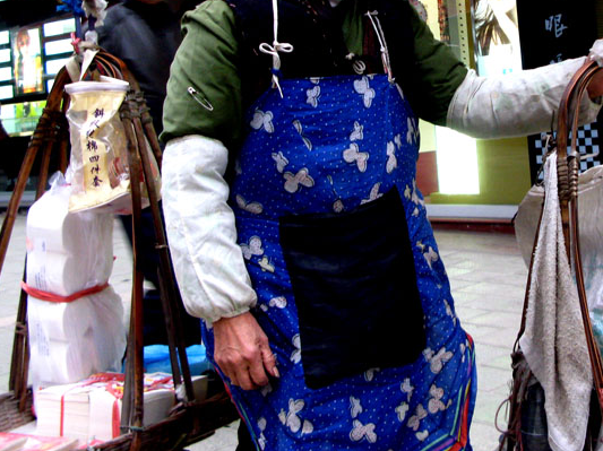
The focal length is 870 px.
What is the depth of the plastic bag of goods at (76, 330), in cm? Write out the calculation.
Endpoints: (109, 284), (34, 388)
True span: about 37.1 cm
Span in the image = sqrt((109 - 34)^2 + (388 - 284)^2) = 128 px
Depth = focal length * true span / span in the image = 870 * 37.1 / 128 = 252.2 cm
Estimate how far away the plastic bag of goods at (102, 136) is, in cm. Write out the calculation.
Endpoints: (103, 76), (106, 210)
True span: about 37.2 cm
Span in the image = sqrt((106 - 103)^2 + (210 - 76)^2) = 134 px
Depth = focal length * true span / span in the image = 870 * 37.2 / 134 = 241.5 cm
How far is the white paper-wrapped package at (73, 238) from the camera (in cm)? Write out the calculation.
Endpoints: (60, 174), (60, 296)
True span: about 35.4 cm
Span in the image = 296 - 174 = 122 px
Depth = focal length * true span / span in the image = 870 * 35.4 / 122 = 252.4 cm
